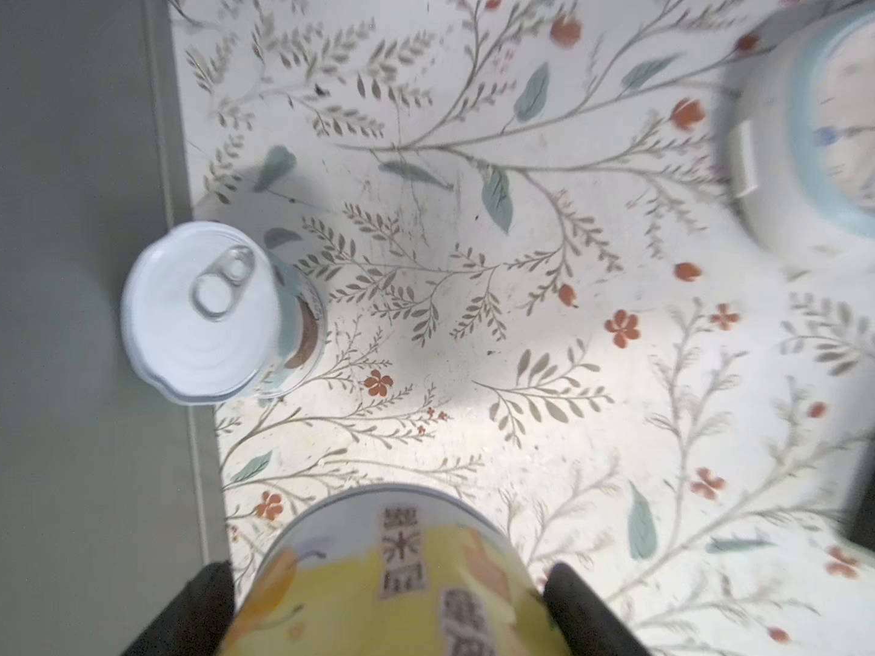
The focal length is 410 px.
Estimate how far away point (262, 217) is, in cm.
24.2
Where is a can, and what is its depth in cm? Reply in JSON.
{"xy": [221, 309], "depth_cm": 17.8}
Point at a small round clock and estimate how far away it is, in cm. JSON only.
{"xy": [860, 137], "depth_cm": 16.7}
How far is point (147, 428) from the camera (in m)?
0.20
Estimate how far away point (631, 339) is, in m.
0.20
